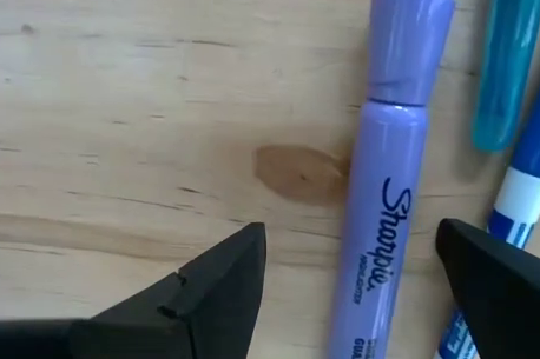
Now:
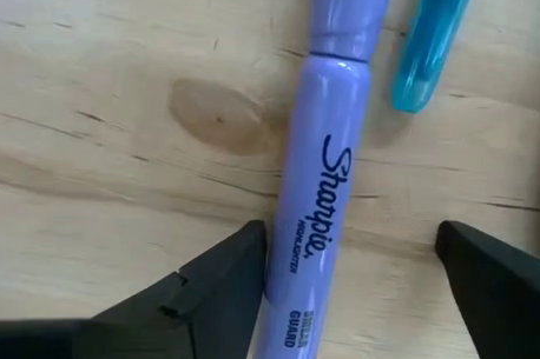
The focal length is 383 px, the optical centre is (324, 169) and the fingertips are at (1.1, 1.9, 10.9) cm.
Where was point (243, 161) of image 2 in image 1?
[330, 212]
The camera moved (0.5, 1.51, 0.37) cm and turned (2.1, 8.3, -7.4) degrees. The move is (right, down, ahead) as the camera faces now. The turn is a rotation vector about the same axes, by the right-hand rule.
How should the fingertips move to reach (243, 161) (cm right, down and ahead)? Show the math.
Same point in image 1: (330, 212)
Lens distortion: small
Without the rotation = (330, 212) rotated by (-2.1, -8.3, 7.4) degrees = (268, 224)
Shift in y = 224 - 161 = 63 px
Pixels from centre = 224 - 169 = 55 px
Depth = (focal length × move down - pixels from centre × move ahead) / shift = (383 × 1.51 - 55 × 0.37) / 63 = (578.33 - 20.35) / 63 = 557.98 / 63 = 8.9 cm
Right of the camera = (x - centre x) × depth / focal length = (243 - 324) × 8.9 / 383 = -1.9 cm
Down from the camera = (y - centre y) × depth / focal length = (161 - 169) × 8.9 / 383 = -0.2 cm
From the fingertips = (right, down, depth) - fingertips = (-1.9, -0.2, 8.9) - (1.1, 1.9, 10.9) = (-3.0, -2.1, -2.0) cm
If I closed now, would that point be between the fingertips? no
